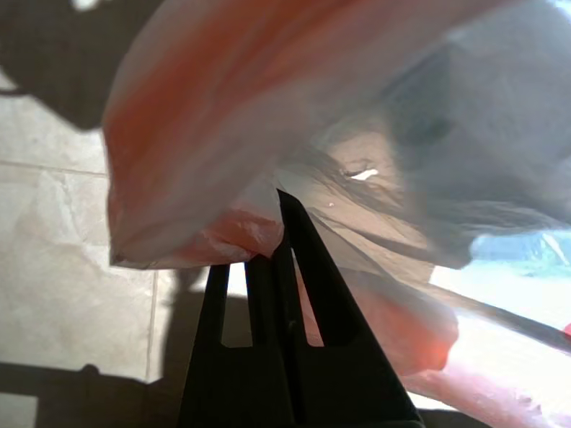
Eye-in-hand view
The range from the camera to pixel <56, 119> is 36.3 cm.
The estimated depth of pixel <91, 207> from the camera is 40.0 cm.
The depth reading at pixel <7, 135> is 36.2 cm.
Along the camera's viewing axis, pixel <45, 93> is 35.3 cm out.
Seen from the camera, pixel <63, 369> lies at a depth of 48.4 cm.
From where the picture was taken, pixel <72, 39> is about 34.0 cm away.
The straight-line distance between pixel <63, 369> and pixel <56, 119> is 28.4 cm.
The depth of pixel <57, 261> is 42.1 cm.
